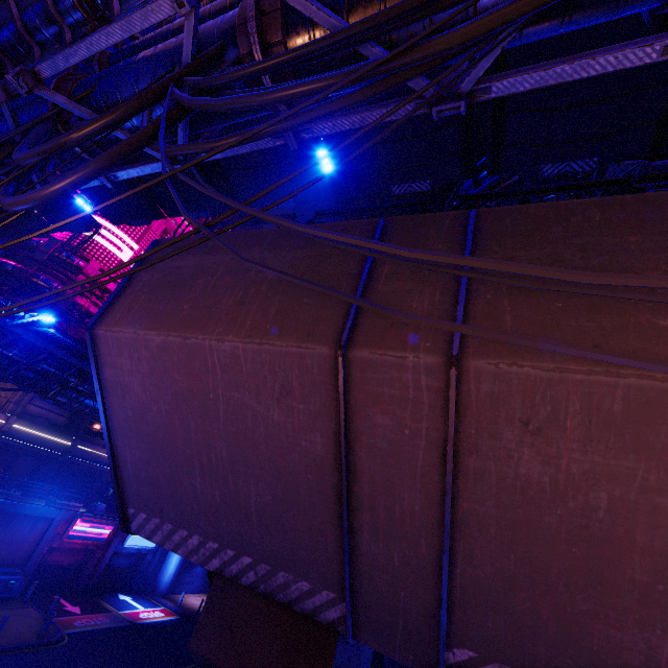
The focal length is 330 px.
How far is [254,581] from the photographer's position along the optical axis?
6242 millimetres

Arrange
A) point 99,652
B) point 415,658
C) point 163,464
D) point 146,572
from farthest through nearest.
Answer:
1. point 146,572
2. point 99,652
3. point 163,464
4. point 415,658

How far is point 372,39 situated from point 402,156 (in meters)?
7.22

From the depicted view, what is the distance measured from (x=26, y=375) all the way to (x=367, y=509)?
66.1 ft

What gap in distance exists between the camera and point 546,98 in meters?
8.21

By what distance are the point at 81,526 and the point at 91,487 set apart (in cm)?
769

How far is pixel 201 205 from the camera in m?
14.7

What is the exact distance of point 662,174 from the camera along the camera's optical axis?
37.2ft

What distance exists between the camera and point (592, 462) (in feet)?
11.4

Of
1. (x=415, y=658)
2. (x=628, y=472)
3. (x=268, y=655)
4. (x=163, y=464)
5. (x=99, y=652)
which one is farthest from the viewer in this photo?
(x=99, y=652)

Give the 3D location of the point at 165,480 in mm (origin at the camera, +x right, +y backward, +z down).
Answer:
(-3454, -6844, 3005)

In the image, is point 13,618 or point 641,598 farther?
point 13,618

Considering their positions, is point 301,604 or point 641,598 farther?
point 301,604

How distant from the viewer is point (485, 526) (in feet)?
13.5

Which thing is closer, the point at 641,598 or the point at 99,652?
the point at 641,598

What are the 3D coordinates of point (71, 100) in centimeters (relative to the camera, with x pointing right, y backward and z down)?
(-477, -607, -424)

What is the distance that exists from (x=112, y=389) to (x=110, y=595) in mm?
29119

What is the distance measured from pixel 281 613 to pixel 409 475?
395 cm

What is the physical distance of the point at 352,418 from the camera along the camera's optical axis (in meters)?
4.64

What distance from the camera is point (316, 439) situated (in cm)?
497

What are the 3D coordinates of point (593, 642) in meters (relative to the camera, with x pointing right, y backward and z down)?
(2.97, -3.83, 3.54)

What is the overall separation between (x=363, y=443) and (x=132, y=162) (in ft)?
27.3

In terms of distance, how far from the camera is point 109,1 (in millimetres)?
7695
